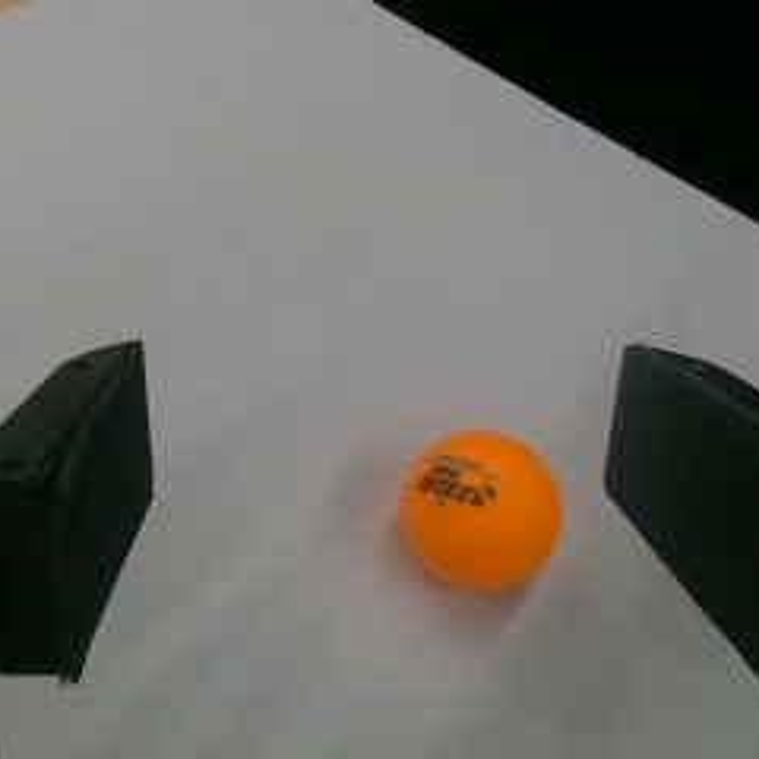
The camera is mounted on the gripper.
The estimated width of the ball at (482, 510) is 3.8 centimetres.
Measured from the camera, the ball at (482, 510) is 15.8 centimetres away.
